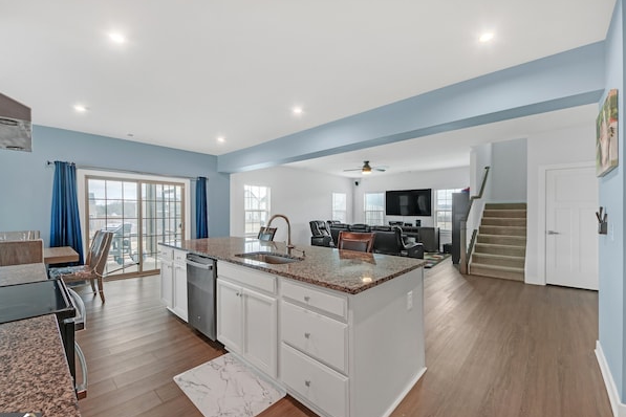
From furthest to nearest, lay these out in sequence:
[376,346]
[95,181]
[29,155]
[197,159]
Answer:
[197,159] → [95,181] → [29,155] → [376,346]

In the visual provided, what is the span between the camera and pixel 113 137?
193 inches

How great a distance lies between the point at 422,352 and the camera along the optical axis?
2.23m

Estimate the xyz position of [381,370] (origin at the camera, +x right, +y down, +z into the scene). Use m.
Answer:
(0.42, 1.00, 1.73)

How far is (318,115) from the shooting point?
3844mm

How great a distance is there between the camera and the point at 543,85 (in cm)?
243

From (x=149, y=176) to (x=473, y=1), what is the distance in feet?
18.5

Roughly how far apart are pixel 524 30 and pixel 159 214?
610cm

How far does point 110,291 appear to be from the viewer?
429 centimetres

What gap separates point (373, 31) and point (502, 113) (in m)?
1.52

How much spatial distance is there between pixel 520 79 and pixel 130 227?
245 inches

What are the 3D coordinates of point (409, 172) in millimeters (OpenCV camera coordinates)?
(3264, -1222, 9571)

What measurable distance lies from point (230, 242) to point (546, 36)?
365cm

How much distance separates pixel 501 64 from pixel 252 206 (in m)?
6.28

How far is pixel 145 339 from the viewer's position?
9.05 feet

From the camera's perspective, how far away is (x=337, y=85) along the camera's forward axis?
297 centimetres

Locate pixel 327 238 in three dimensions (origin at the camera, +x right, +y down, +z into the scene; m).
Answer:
(0.39, 0.83, 7.71)

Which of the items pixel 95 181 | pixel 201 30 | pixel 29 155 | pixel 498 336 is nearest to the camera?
pixel 201 30

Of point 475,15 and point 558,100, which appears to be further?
point 558,100

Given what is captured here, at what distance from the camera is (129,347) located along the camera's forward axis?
2.61 metres

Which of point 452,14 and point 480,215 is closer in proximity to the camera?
point 452,14

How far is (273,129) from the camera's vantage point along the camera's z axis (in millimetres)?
4483

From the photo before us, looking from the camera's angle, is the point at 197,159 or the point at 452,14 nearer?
the point at 452,14
